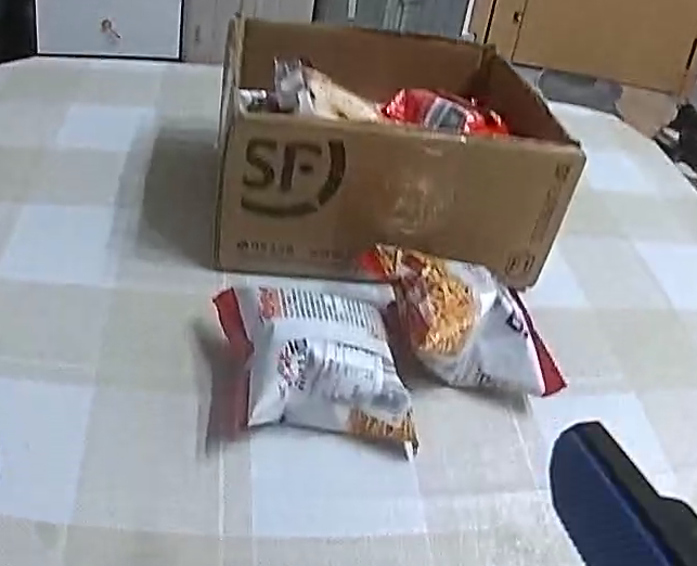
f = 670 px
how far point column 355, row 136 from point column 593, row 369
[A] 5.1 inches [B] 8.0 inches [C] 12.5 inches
B

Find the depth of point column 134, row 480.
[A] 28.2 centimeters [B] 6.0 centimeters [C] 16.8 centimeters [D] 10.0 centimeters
A

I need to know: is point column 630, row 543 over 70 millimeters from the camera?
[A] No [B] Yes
B

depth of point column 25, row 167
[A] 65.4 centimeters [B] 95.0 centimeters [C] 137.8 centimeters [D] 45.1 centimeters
D

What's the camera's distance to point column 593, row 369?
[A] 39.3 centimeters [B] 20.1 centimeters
A

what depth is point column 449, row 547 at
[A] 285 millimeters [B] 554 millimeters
A

